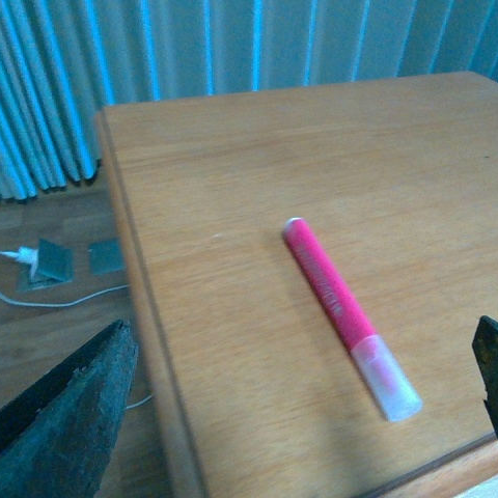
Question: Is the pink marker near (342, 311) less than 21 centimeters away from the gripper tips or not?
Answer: Yes.

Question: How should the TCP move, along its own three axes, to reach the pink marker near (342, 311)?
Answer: 3.3 centimeters right, 6.4 centimeters down, 8.9 centimeters forward.

